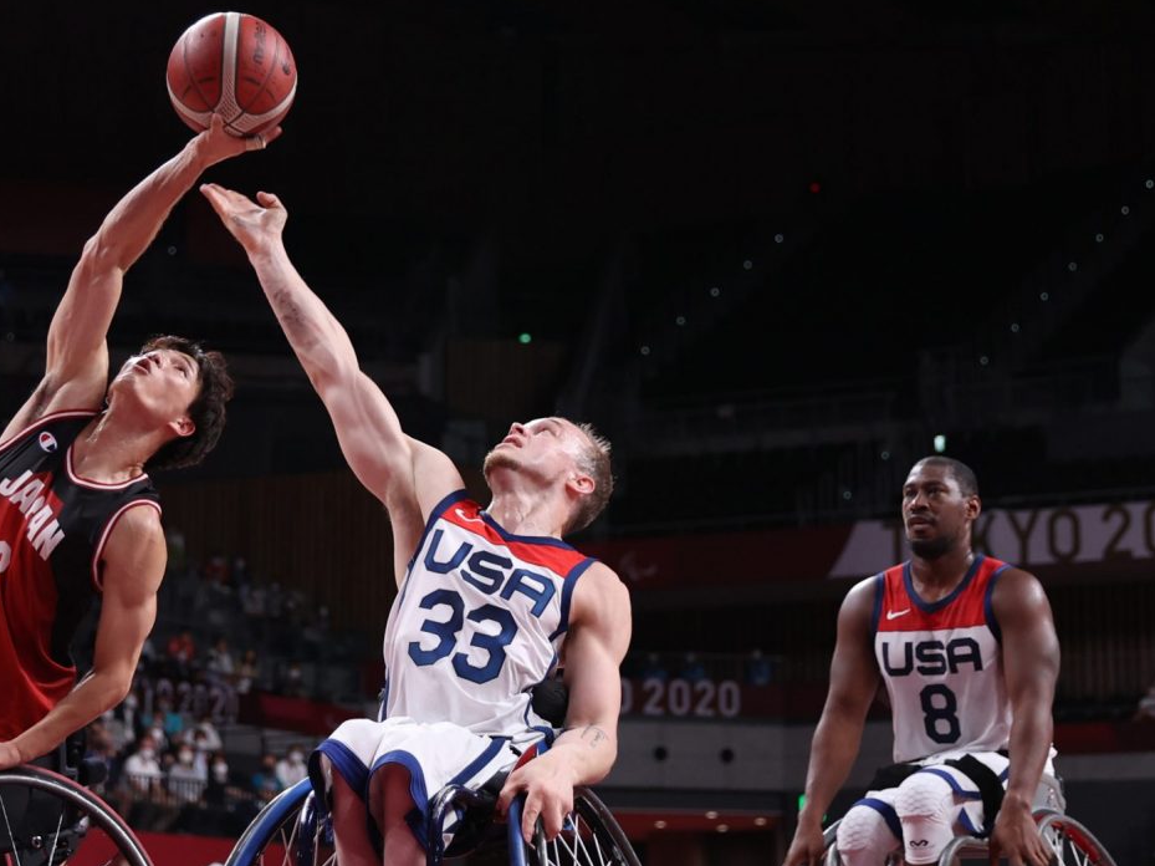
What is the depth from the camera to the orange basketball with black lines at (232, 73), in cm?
498.0
